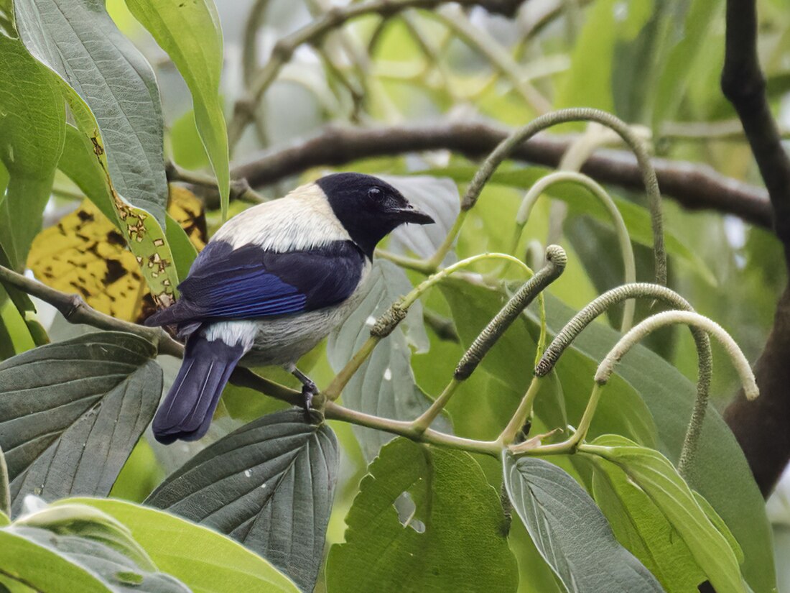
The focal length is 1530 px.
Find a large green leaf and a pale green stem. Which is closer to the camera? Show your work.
Large green leaf: pixel (592, 208), depth ≈ 65.8 cm
Pale green stem: pixel (546, 124), depth ≈ 54.2 cm
Compare the depths: 54.2 < 65.8
Closer: pale green stem
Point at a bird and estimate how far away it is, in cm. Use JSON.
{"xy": [273, 289], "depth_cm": 59.4}
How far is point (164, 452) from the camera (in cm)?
54.0
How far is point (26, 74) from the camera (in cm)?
46.7
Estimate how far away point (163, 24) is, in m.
0.461
